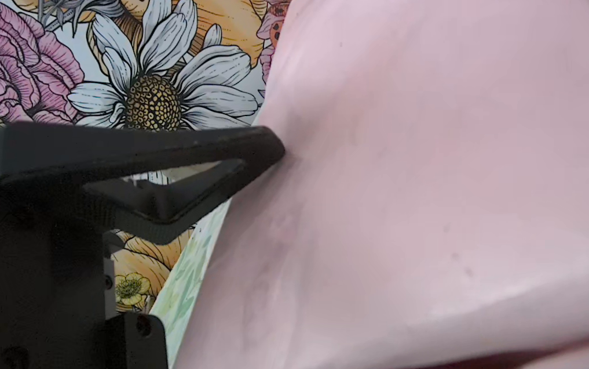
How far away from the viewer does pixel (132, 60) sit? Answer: 65.5 cm
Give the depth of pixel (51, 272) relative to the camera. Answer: 13.6 cm
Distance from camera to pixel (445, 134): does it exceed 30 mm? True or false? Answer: True
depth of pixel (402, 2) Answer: 10.1 cm
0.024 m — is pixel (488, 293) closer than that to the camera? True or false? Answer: False
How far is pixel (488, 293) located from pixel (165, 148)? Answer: 11.0 cm
